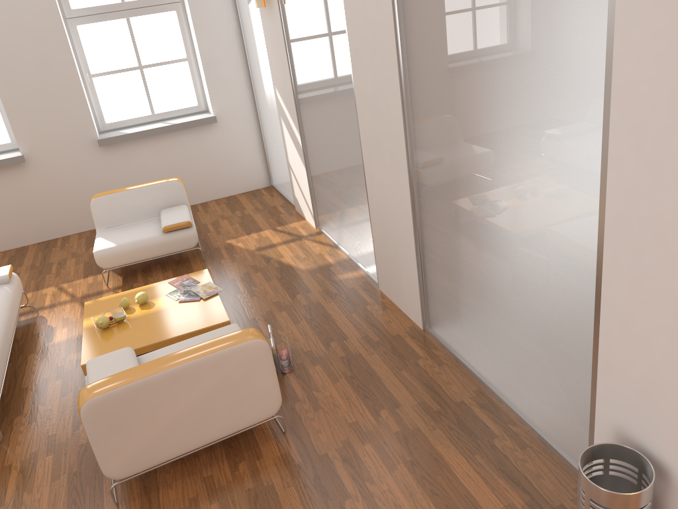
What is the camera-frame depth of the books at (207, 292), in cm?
457.2
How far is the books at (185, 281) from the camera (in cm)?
478.5
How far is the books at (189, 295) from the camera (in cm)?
456.2
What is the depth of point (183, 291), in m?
4.630
